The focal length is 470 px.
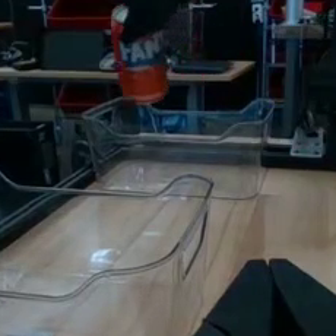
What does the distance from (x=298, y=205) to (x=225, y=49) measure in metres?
3.326

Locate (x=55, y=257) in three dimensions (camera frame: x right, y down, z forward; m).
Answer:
(-0.116, 0.094, 0.501)

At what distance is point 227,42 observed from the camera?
3.756m

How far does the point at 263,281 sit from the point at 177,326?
308mm

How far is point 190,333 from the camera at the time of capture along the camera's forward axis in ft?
1.209

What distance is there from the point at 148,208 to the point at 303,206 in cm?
20.2

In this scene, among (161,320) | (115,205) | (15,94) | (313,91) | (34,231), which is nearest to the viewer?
(161,320)

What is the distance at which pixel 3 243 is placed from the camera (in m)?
0.533

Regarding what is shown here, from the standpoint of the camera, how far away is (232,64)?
3058mm

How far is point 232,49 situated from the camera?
375.2 centimetres

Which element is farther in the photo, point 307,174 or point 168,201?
point 307,174

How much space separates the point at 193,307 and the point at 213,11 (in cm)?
360.1

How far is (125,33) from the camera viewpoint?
54.1 centimetres

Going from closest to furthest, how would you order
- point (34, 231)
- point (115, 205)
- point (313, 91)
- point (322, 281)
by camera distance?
point (322, 281), point (34, 231), point (115, 205), point (313, 91)

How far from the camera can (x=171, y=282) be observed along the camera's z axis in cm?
44.1

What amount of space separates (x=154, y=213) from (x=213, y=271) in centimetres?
16.1

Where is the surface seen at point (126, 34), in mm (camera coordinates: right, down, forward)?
(-44, -147, 541)

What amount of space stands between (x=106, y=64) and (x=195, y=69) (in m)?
0.528

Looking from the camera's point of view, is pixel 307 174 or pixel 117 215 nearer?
pixel 117 215

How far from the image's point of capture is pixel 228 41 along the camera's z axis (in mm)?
3751

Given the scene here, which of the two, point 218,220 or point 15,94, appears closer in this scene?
point 218,220

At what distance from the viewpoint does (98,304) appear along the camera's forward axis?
1.359 feet

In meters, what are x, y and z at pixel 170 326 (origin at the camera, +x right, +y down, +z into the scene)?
(0.002, 0.128, 0.375)
